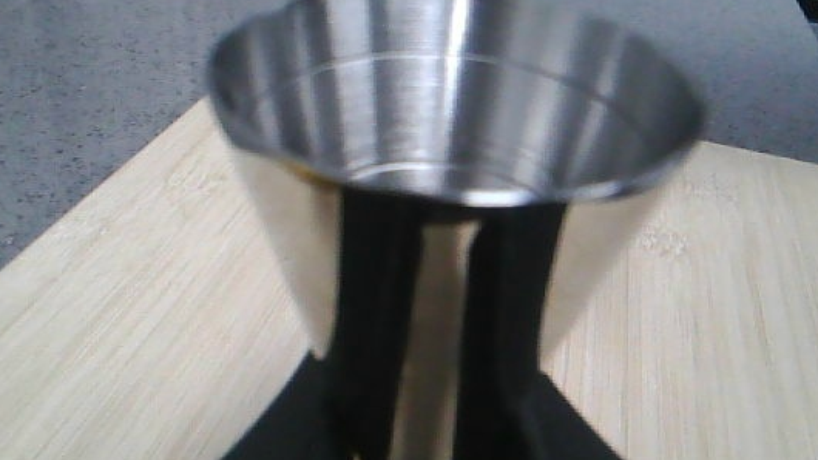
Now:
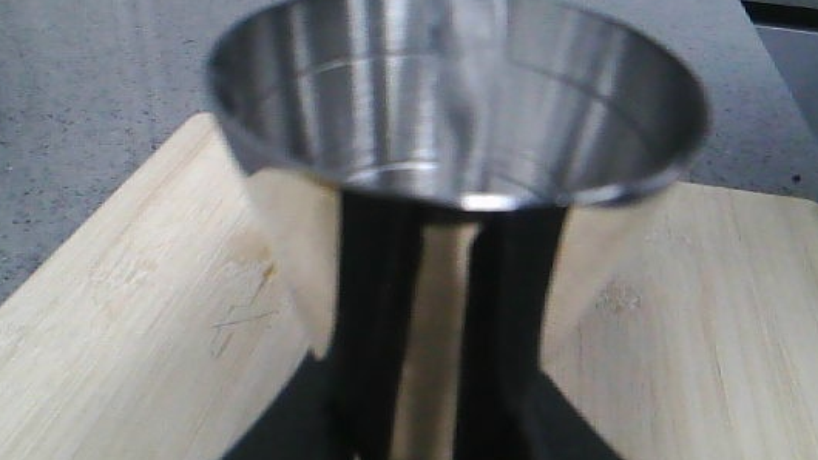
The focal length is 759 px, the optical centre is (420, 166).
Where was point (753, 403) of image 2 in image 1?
[794, 343]
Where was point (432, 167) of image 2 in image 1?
moved
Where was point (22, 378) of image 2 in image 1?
[103, 262]
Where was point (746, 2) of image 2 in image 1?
out of view
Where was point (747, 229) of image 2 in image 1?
[793, 193]
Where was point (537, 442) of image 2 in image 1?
on the gripper
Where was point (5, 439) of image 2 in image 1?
[88, 311]
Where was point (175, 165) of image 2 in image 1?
hidden
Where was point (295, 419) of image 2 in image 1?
on the gripper
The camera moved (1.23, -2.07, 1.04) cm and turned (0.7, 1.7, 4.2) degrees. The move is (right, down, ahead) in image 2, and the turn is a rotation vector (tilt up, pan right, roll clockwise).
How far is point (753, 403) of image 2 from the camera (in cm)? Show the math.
In image 1: (794, 343)
Lens distortion: small
With the camera's turn undone = (794, 343) rotated by (-0.7, -1.7, -4.2) degrees = (779, 323)
Parallax in y = 323 - 403 = -80 px
Pixels from centre = 323 - 166 = 157 px
Depth = (focal length · move down - pixels from centre · move ahead) / parallax = (759 · (-2.07) - 157 · 1.04) / (-80) = (-1571.13 - 163.28) / (-80) = -1734.41 / (-80) = 21.7 cm
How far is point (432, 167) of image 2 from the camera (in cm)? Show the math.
In image 1: it moved, so can't triangulate
Estimated depth ≈ 9.8 cm
